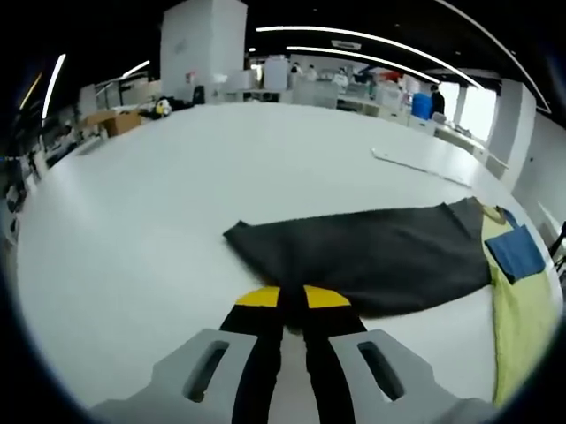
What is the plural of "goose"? Geese
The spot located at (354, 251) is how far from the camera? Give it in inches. 5.6in
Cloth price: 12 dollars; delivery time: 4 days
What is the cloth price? The cloth price is 12 dollars.
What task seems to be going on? Handling or folding cloth
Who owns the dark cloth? Can't tell from the photo
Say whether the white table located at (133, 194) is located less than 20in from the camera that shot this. Yep
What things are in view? A gripper, a dark cloth, a yellowish cloth with a blue patch, a thin rod and a white table are in view, with a room behind.
